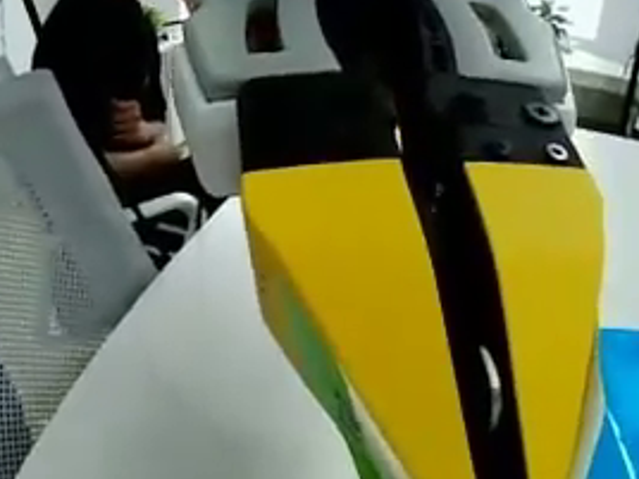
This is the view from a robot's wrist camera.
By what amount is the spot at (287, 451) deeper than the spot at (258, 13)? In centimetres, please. 9.3 centimeters
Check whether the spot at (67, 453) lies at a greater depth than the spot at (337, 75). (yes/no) yes
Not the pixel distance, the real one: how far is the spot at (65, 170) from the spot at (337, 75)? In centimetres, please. 26.1 centimeters
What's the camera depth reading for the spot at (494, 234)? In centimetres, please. 5.9 centimeters
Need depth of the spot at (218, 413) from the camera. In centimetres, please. 20.6 centimeters
